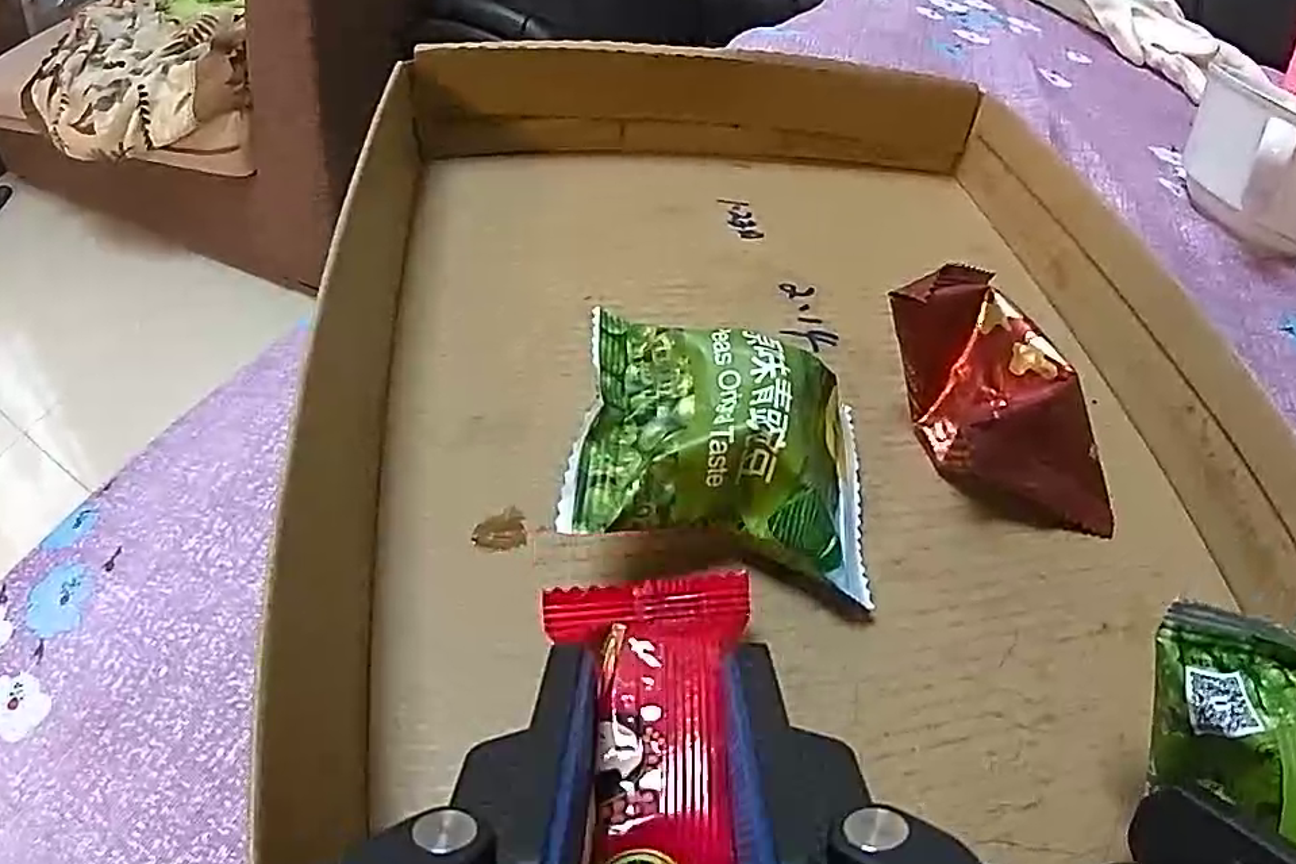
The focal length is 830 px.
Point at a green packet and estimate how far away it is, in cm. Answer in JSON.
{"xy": [720, 429], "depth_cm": 14.4}
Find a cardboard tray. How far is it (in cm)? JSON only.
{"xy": [533, 185], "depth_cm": 24.8}
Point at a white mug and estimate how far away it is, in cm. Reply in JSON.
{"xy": [1269, 166], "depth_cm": 23.8}
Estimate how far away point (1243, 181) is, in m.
0.264
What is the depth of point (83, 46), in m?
1.471
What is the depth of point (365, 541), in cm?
15.1
